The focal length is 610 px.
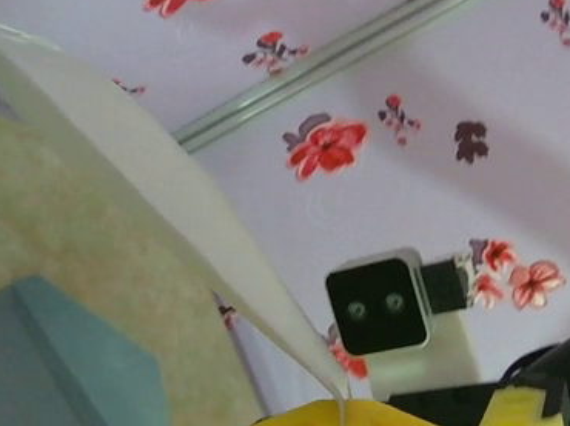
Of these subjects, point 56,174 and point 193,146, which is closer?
point 56,174

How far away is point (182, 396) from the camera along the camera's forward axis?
623 millimetres

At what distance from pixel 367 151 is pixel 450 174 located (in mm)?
115

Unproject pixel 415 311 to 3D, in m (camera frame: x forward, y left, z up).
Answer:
(0.258, -0.056, -0.042)

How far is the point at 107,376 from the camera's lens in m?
0.493

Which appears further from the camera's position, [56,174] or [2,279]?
[56,174]

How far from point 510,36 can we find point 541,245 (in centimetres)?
27.6

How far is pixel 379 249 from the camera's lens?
0.797 metres

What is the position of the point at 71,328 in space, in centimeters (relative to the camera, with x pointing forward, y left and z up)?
(48.8, 16.6, -9.0)

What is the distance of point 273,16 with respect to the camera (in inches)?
26.84

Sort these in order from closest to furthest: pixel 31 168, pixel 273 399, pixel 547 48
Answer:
pixel 31 168 → pixel 547 48 → pixel 273 399

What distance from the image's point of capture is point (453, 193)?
2.543ft

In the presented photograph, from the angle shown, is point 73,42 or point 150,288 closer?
point 73,42

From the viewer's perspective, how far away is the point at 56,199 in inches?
23.13

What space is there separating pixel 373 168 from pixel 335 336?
0.228 m

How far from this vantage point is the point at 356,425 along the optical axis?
81 millimetres

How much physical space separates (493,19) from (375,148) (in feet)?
0.758

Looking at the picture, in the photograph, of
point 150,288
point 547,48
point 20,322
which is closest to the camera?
point 20,322

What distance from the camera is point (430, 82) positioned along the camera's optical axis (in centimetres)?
79.3

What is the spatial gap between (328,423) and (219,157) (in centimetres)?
80.3

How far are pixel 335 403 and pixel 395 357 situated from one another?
187mm

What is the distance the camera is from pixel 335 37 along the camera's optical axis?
79.7cm

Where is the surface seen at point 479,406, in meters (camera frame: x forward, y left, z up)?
(0.237, -0.078, -0.078)
